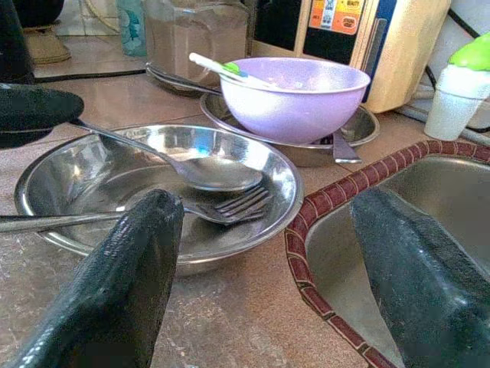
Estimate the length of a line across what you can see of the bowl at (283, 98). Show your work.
Actual size ≈ 12.0 cm
Opposite edges: (223, 93), (357, 106)
Size in pixels = sqrt((357 - 223)^2 + (106 - 93)^2) = 135 px
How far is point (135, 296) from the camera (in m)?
0.062
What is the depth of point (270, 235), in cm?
14.9
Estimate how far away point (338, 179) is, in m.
0.270
